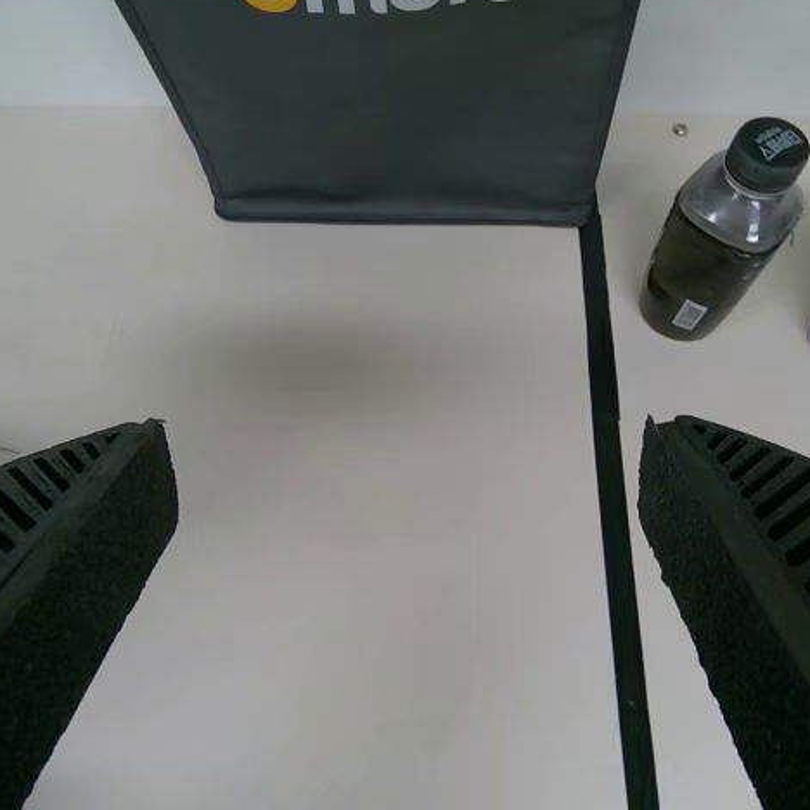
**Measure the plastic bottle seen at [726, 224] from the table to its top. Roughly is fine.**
168 mm

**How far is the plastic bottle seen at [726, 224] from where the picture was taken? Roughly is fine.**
390 mm

